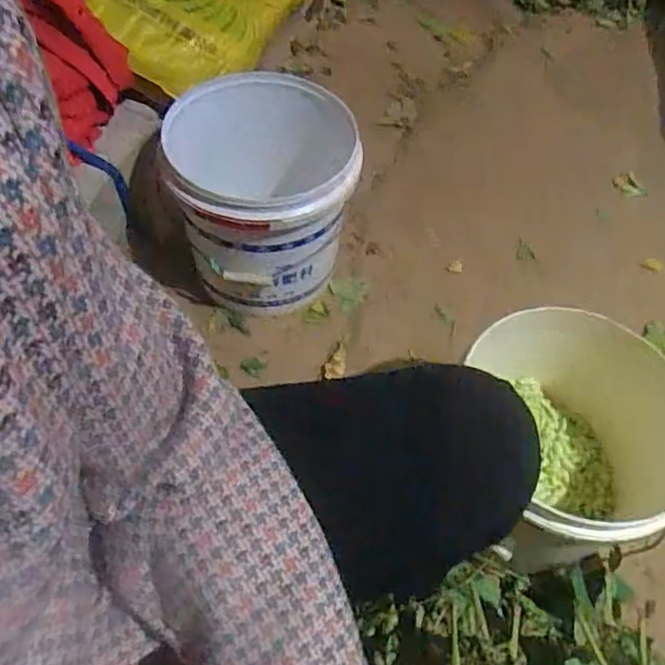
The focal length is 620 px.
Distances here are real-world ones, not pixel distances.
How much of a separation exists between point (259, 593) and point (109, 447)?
121mm

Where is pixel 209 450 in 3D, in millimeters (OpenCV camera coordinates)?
(-69, 66, 346)

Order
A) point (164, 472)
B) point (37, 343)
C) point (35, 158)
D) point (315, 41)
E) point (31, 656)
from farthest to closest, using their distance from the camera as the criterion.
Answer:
point (315, 41), point (164, 472), point (31, 656), point (37, 343), point (35, 158)

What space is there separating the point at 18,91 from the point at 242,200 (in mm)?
546

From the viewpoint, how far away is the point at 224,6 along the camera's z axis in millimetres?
884

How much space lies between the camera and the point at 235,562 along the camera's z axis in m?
0.347

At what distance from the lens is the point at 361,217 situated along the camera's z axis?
1122 mm

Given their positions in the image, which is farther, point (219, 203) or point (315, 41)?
point (315, 41)

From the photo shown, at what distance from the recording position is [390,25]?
4.596 ft

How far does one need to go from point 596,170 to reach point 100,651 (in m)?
1.099

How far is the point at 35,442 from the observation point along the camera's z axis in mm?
205

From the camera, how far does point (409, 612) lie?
0.565 metres

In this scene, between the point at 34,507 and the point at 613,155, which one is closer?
the point at 34,507

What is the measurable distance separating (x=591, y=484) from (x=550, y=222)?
54.6 centimetres

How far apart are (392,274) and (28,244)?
85.4 cm

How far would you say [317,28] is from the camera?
1296mm

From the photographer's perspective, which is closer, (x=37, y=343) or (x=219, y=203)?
(x=37, y=343)

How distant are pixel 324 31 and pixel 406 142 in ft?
1.029

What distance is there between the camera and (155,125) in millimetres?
875

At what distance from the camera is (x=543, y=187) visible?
114.5 cm

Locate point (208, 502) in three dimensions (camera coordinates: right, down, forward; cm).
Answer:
(-7.1, 9.7, 35.3)

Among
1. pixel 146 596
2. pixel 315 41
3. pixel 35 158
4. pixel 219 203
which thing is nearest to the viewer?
pixel 35 158

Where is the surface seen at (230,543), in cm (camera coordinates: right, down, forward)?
(-5.8, 11.9, 34.9)
